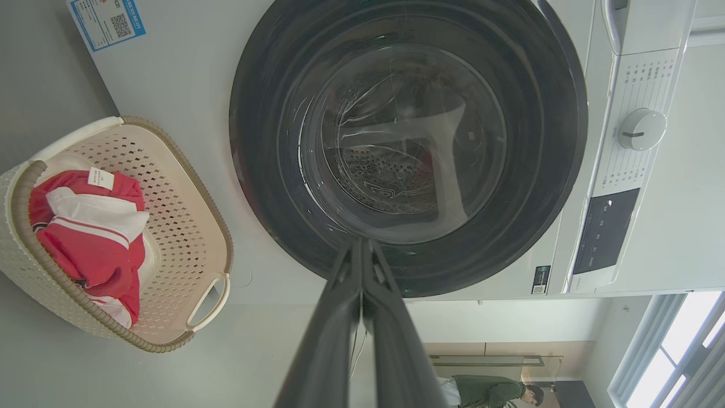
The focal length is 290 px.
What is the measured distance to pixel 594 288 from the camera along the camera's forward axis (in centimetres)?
43.8

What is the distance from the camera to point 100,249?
0.29 meters

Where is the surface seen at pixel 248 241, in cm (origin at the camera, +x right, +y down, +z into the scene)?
(-20.5, 6.9, 52.2)

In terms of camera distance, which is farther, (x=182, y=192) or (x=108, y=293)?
(x=182, y=192)

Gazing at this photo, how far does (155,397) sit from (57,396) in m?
0.17

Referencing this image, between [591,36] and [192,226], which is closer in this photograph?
[591,36]

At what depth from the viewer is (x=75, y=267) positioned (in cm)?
26.2

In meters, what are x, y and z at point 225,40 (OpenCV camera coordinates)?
(-0.176, -0.211, 0.363)

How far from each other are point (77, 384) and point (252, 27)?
530 millimetres

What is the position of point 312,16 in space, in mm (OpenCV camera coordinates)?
(-58, -221, 332)

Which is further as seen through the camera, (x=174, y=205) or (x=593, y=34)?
(x=174, y=205)

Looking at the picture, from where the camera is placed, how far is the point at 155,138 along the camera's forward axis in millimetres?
389

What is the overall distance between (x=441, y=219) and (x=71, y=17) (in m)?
0.62

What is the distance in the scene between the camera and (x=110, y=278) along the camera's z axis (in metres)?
0.31

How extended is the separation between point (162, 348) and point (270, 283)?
230mm

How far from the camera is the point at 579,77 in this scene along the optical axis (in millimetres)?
304

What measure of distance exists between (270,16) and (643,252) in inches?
23.62

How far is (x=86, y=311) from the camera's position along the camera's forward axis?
277 millimetres

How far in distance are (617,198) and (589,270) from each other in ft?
0.40

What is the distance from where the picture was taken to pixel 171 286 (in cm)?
44.6

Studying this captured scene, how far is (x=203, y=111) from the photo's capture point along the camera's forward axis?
0.41 meters
